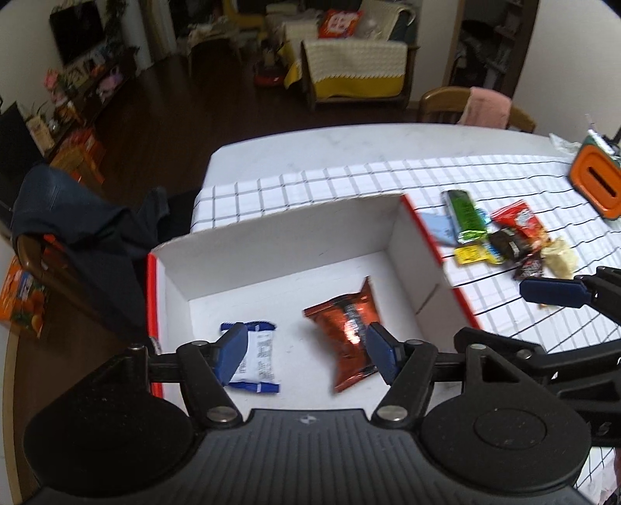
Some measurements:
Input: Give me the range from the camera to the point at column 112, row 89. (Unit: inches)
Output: roughly 91.1 inches
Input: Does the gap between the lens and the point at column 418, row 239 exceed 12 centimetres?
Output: yes
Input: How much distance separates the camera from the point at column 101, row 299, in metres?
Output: roughly 0.594 metres
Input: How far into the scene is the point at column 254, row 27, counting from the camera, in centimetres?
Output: roughly 323.9 centimetres
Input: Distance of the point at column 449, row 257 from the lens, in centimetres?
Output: roughly 38.2 centimetres
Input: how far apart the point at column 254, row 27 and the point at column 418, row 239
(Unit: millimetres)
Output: roughly 4600 millimetres
